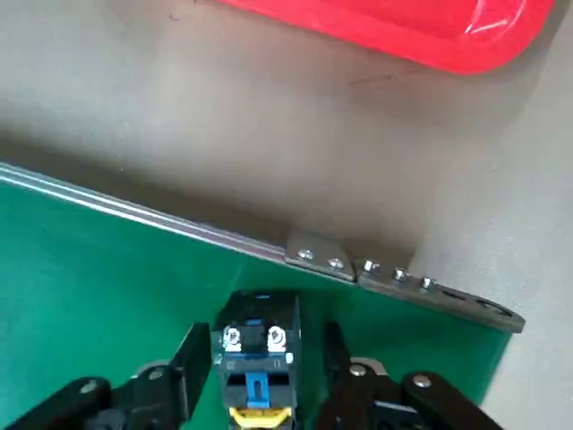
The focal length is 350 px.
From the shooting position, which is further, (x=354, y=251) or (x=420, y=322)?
(x=354, y=251)

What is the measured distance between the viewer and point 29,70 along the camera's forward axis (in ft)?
0.70

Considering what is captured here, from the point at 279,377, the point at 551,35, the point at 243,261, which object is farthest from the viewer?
the point at 551,35

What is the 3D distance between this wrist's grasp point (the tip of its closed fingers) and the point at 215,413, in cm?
4.9

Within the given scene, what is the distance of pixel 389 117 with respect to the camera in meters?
0.21

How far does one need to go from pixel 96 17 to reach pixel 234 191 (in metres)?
0.13

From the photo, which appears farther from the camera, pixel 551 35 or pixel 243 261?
pixel 551 35

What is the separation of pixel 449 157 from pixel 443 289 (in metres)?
0.09

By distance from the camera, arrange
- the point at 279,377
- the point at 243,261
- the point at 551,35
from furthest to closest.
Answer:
the point at 551,35
the point at 243,261
the point at 279,377

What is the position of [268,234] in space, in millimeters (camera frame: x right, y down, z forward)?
(-13, 11, 224)

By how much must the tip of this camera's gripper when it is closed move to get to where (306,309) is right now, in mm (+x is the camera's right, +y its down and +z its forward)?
(17, -13, 1)

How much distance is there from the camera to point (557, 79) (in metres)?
0.20

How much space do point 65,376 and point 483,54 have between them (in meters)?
0.26

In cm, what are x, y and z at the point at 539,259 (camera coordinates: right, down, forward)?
(15.9, 2.7, 21.7)

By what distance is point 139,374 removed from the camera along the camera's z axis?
0.11 metres

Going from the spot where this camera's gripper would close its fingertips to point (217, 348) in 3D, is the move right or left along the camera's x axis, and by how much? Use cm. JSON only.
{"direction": "left", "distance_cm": 1.8}

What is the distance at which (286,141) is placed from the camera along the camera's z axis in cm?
21.3

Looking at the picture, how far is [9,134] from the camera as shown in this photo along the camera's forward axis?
0.22 m

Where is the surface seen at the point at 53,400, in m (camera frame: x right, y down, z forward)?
(-0.065, 0.051, 0.096)

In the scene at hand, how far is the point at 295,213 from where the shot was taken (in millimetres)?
220

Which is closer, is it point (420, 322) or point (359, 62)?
point (420, 322)

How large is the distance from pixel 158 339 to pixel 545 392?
25.2 cm

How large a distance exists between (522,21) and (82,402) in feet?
0.77

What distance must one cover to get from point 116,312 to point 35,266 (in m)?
0.04

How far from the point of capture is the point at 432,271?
0.729ft

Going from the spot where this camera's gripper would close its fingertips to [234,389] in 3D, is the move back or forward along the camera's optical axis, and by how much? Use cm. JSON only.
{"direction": "back", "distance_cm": 2.7}

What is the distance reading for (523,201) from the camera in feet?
0.69
